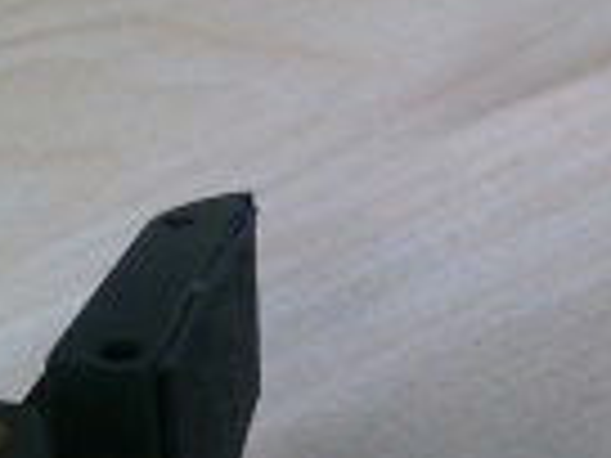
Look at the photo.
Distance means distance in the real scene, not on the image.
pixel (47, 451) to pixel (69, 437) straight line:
0.4 cm
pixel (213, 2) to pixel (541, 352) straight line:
7.9 cm
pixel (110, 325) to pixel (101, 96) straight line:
8.1 cm
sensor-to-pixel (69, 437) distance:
7.7 cm
